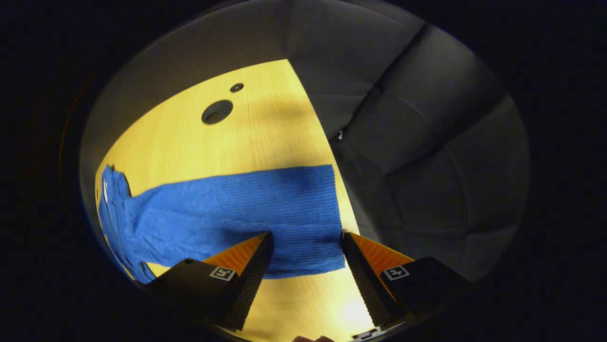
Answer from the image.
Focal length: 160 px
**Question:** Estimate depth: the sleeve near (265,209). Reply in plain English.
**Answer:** The camera is 15.2 cm from the sleeve near (265,209).

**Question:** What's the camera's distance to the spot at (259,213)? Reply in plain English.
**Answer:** Approximately 15.1 cm.

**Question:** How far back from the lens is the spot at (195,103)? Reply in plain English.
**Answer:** 18.7 cm, roughly.

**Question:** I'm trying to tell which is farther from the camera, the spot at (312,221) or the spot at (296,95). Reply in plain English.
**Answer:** The spot at (296,95) is farther.

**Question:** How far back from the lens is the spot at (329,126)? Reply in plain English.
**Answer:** 56.5 cm from the camera.

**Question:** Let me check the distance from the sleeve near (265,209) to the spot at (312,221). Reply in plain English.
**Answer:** It's about 5.1 cm.

